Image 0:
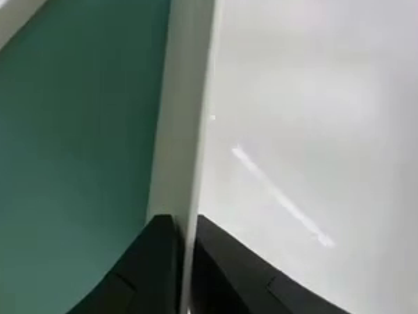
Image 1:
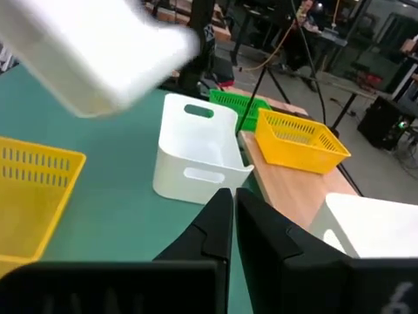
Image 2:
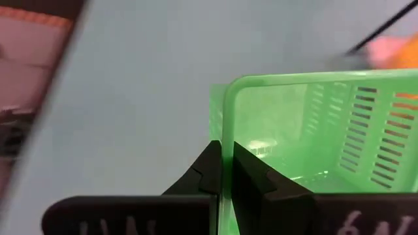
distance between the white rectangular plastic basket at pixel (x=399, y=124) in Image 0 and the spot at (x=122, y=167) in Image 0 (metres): 0.108
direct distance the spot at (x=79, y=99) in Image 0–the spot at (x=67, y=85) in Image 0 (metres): 0.007
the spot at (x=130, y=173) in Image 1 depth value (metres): 0.421
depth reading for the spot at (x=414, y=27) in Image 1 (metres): 3.739
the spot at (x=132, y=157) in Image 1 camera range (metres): 0.452
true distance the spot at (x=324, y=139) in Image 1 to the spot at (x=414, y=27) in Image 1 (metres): 4.428
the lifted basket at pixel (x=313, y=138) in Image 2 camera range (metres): 0.185
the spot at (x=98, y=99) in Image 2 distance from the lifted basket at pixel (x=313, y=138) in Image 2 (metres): 0.283
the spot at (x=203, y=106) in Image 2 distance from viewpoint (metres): 0.314
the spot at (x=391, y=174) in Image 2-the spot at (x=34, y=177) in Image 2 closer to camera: spot at (x=391, y=174) in Image 2
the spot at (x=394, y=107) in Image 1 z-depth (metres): 3.116
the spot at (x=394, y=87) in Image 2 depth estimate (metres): 0.153
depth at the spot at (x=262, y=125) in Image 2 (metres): 0.172
